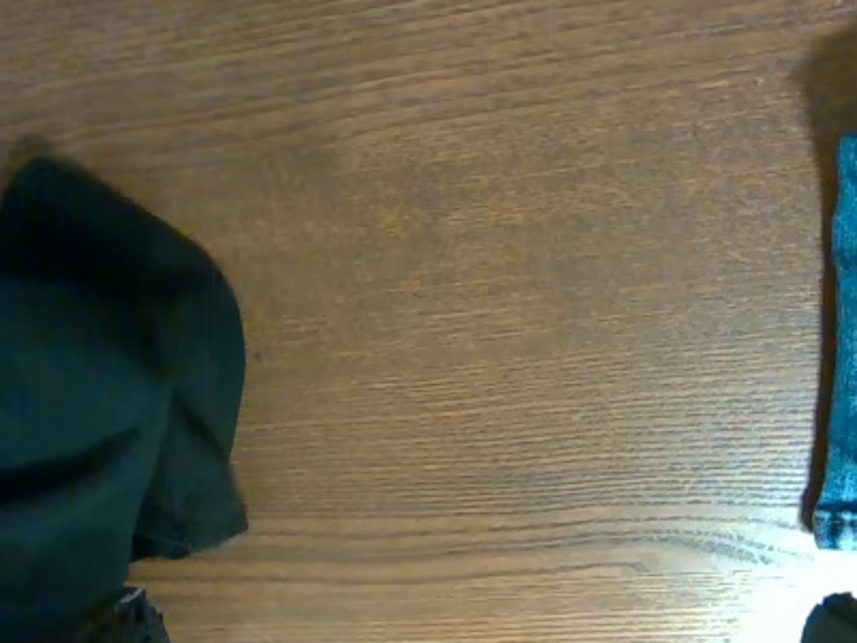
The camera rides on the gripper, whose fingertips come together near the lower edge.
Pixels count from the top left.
the cloth at x=24, y=365 horizontal side vs hand: left
gripper approach offset of the cloth at x=24, y=365: 11.2 centimeters
